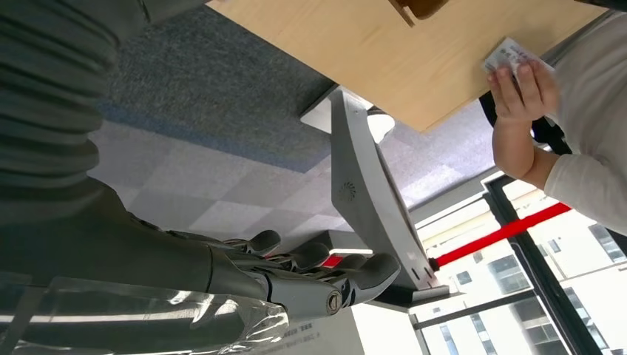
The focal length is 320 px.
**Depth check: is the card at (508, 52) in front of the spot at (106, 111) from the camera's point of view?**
Yes

